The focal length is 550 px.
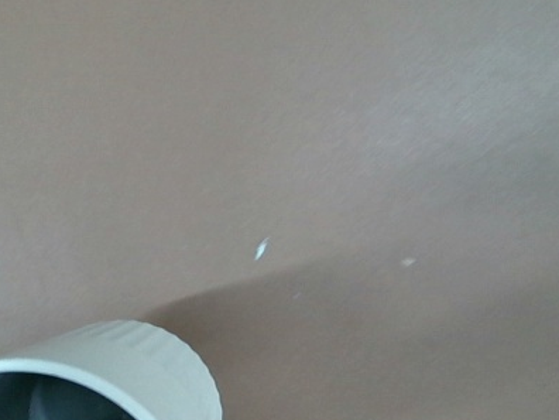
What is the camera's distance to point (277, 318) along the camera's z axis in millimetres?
240

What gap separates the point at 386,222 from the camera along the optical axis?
243 millimetres

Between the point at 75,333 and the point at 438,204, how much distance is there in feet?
0.523

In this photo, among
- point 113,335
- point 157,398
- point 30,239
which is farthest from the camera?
point 30,239

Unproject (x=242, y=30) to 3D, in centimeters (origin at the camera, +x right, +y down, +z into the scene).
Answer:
(-1.7, -7.7, 24.4)

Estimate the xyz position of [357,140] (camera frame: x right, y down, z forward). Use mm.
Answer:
(34, -30, 244)

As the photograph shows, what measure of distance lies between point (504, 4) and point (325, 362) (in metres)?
0.173

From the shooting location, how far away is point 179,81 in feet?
0.794

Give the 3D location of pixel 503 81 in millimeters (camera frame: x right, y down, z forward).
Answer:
(96, -55, 248)

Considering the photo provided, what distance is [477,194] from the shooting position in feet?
0.805

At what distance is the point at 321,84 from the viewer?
24.4cm

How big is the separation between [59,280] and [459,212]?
17.9cm

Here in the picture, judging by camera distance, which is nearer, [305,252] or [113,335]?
[113,335]

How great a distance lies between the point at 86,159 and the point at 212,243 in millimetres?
67

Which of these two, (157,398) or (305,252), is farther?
(305,252)

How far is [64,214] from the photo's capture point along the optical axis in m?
0.237

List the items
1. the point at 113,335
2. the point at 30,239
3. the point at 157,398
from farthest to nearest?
the point at 30,239
the point at 113,335
the point at 157,398

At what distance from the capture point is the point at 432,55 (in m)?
0.247

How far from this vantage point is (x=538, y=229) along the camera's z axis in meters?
0.246

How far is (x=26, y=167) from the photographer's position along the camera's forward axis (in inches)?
9.34

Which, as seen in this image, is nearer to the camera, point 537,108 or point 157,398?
point 157,398

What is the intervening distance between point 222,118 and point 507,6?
0.432 feet

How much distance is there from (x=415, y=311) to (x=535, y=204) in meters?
0.070
